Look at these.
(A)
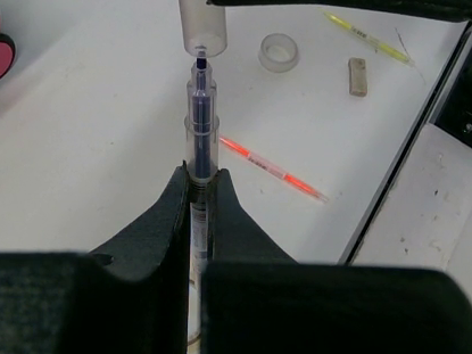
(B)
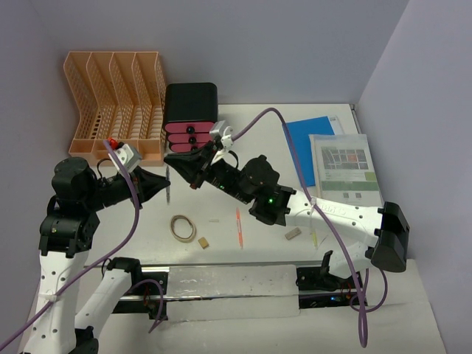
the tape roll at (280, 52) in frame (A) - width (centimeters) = 5.3
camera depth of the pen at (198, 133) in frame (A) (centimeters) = 12.1
